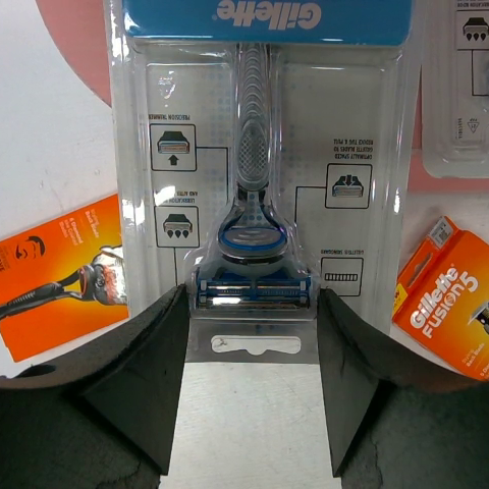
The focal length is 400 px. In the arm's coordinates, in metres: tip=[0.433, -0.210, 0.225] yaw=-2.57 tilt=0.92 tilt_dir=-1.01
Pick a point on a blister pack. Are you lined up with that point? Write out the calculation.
Blister pack: at (264, 116)
Spot straight below the gripper: (256, 295)
Error right in the image: about 0.003 m
Error up in the image: about 0.061 m
Image right, in the arm's axes = (cos(yaw), sin(yaw)) = (cos(-2.57), sin(-2.57)) = (-0.841, -0.541)
Image up, in the arm's axes = (-sin(yaw), cos(yaw)) = (0.541, -0.841)
Move = error right * image right + error up * image up = 0.003 * (-0.841, -0.541) + 0.061 * (0.541, -0.841) = (0.030, -0.053) m
Target = tip + move = (0.433, -0.210) + (0.030, -0.053) = (0.463, -0.263) m
Distance to move = sqrt(0.030^2 + (-0.053)^2) = 0.061 m
Lined up (within 0.02 m)? 0.061 >= 0.02, so no
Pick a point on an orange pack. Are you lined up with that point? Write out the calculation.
Orange pack: at (51, 280)
Spot straight below the gripper: (256, 295)
Error right in the image: about -0.176 m
Error up in the image: about -0.005 m, ignoring height (the point only appears above the landing spot because of the viewpoint)
Image right, in the arm's axes = (cos(yaw), sin(yaw)) = (cos(-2.57), sin(-2.57)) = (-0.841, -0.541)
Image up, in the arm's axes = (-sin(yaw), cos(yaw)) = (0.541, -0.841)
Move = error right * image right + error up * image up = -0.176 * (-0.841, -0.541) + (-0.005) * (0.541, -0.841) = (0.145, 0.099) m
Target = tip + move = (0.433, -0.210) + (0.145, 0.099) = (0.578, -0.111) m
Distance to move = sqrt(0.145^2 + 0.099^2) = 0.176 m
Lined up (within 0.02 m)? 0.176 >= 0.02, so no
